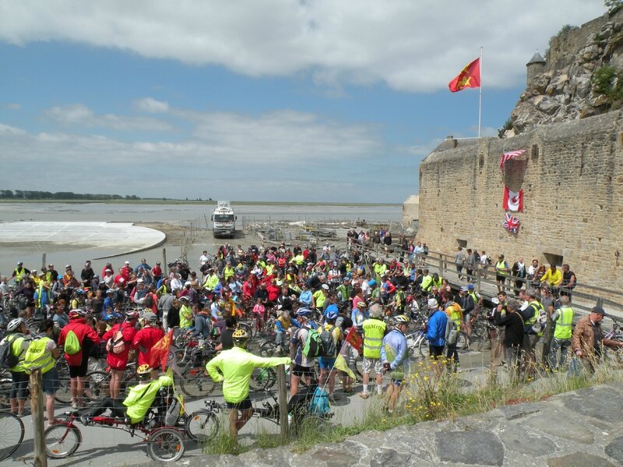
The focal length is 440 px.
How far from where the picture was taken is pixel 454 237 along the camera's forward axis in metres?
20.7

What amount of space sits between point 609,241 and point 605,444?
11.0m

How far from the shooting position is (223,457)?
3.75m

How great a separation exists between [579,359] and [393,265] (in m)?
9.88

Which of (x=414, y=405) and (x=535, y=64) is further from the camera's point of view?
(x=535, y=64)

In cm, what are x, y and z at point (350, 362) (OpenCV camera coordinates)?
(71, 239, 820)

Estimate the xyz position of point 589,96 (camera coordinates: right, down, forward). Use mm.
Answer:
(13114, -6493, 20938)

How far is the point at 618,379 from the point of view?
5055 millimetres

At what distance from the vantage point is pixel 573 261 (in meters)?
13.9

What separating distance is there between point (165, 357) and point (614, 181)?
500 inches

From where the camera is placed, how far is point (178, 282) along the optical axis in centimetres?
1330

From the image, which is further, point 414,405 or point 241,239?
point 241,239

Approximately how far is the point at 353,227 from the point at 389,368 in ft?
149

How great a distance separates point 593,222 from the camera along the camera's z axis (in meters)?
13.2

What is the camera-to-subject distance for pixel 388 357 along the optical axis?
6531mm

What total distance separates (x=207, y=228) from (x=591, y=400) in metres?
50.3

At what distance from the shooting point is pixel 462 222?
2009 centimetres

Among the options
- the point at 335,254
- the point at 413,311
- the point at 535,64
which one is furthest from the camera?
the point at 535,64

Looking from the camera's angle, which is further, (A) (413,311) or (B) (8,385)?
(A) (413,311)

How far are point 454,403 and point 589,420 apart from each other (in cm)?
120

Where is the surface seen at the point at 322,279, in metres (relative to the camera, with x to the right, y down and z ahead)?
(0.36, 1.46, 13.99)

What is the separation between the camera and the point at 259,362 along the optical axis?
4793 millimetres

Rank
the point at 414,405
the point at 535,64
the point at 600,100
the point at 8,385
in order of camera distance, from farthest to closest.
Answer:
the point at 535,64 → the point at 600,100 → the point at 8,385 → the point at 414,405
